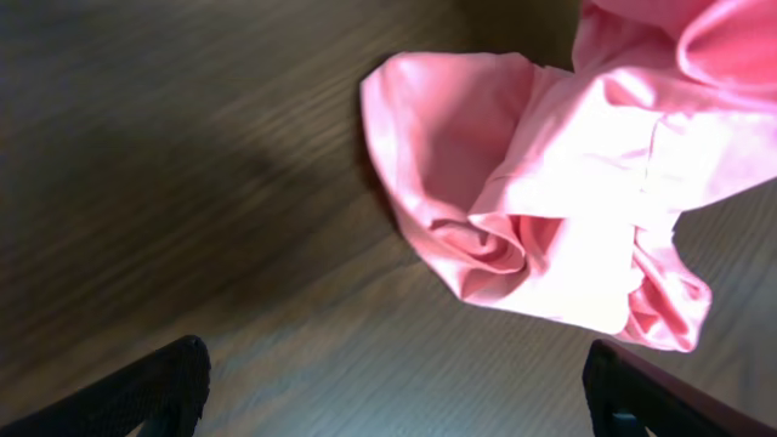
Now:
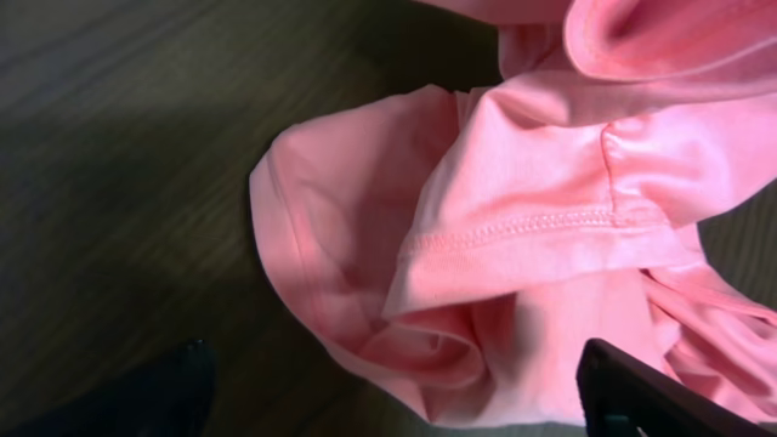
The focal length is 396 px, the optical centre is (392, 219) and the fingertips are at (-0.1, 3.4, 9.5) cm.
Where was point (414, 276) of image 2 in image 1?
[510, 191]
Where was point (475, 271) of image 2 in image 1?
[549, 197]
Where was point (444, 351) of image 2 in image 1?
[489, 247]
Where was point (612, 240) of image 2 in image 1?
[632, 201]
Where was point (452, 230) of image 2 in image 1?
[546, 165]
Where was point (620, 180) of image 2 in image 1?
[654, 159]
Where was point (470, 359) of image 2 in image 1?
[508, 257]
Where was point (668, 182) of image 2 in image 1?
[680, 169]
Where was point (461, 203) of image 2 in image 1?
[559, 148]
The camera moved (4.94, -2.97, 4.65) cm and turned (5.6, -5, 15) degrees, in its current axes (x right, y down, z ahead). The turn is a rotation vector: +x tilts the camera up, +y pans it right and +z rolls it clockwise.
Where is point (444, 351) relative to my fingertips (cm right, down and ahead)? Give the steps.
In image 1: (489, 247)
Lens distortion: small
Corrected for the turn = (489, 247) rotated by (-5.6, 5, -15) degrees = (536, 255)
Parallax in y = 255 - 351 = -96 px
Pixels from centre = 255 - 219 = 36 px
Depth = (focal length × move down - pixels from centre × move ahead) / parallax = (396 × (-2.97) - 36 × 4.65) / (-96) = (-1176.12 - 167.4) / (-96) = -1343.52 / (-96) = 14.0 cm
Right of the camera = (x - centre x) × depth / focal length = (444 - 392) × 14.0 / 396 = 1.8 cm
Down from the camera = (y - centre y) × depth / focal length = (351 - 219) × 14.0 / 396 = 4.7 cm
Offset = (right, down, depth) - fingertips = (1.8, 4.7, 14.0) - (-0.1, 3.4, 9.5) = (1.9, 1.3, 4.5) cm
Between the fingers? no
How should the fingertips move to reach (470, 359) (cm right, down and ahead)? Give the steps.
In image 1: (508, 257)
Lens distortion: small
Corrected for the turn = (508, 257) rotated by (-5.6, 5, -15) degrees = (559, 260)
Parallax in y = 260 - 359 = -99 px
Pixels from centre = 260 - 219 = 41 px
Depth = (focal length × move down - pixels from centre × move ahead) / parallax = (396 × (-2.97) - 41 × 4.65) / (-99) = (-1176.12 - 190.65) / (-99) = -1366.77 / (-99) = 13.8 cm
Right of the camera = (x - centre x) × depth / focal length = (470 - 392) × 13.8 / 396 = 2.7 cm
Down from the camera = (y - centre y) × depth / focal length = (359 - 219) × 13.8 / 396 = 4.9 cm
Offset = (right, down, depth) - fingertips = (2.7, 4.9, 13.8) - (-0.1, 3.4, 9.5) = (2.8, 1.5, 4.3) cm
Between the fingers? no
